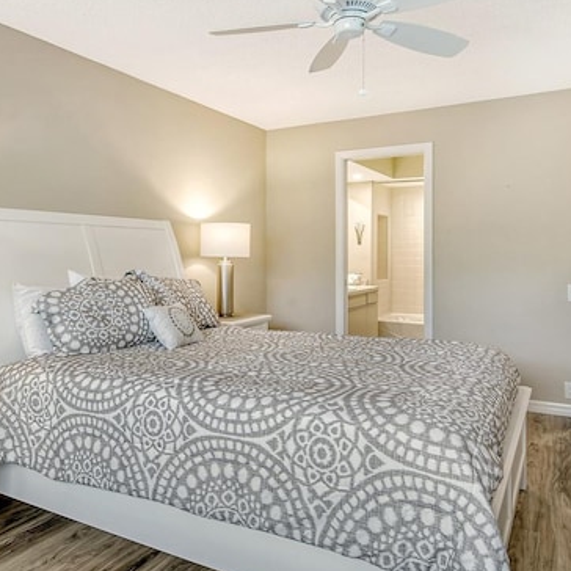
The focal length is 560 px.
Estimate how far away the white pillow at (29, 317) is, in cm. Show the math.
Edge pixels: (31, 285), (33, 357)
Physical size ≈ 34.4 cm
Size in pixels = √((33 - 31)² + (357 - 285)²) = 72 px
Distance from the camera = focal length × physical size / size in pixels = 560 × 34.4 / 72 = 267.6 cm
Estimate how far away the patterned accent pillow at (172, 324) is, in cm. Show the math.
Edge pixels: (156, 305), (182, 346)
Physical size ≈ 25.4 cm
Size in pixels = √((182 - 156)² + (346 - 305)²) = 49 px
Distance from the camera = focal length × physical size / size in pixels = 560 × 25.4 / 49 = 290.3 cm
